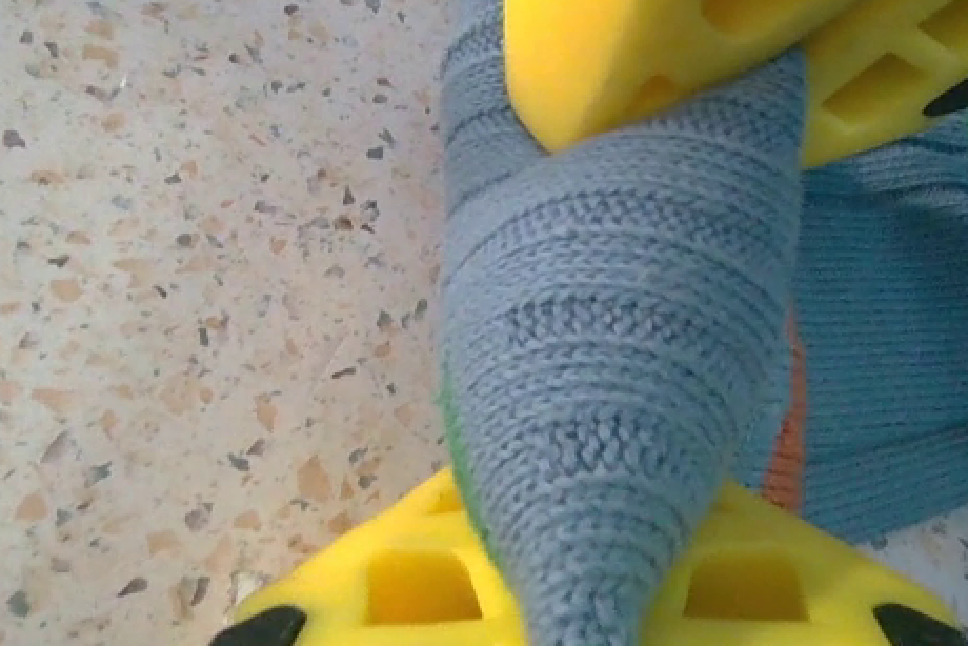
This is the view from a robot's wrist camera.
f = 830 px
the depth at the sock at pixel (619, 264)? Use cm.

7.1 cm

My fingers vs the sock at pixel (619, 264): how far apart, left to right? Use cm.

0.3 cm to the right

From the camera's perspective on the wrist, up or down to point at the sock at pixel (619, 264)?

up

